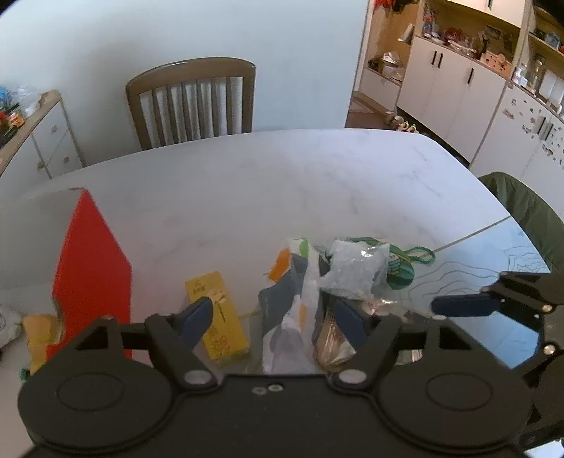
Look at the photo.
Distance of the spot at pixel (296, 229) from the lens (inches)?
about 11 in
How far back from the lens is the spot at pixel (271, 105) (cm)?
about 104 cm
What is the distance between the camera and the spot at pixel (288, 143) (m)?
about 0.40 m
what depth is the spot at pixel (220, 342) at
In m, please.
about 0.17 m
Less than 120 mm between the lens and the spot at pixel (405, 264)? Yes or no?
no
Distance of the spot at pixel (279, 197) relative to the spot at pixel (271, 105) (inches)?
about 35 in
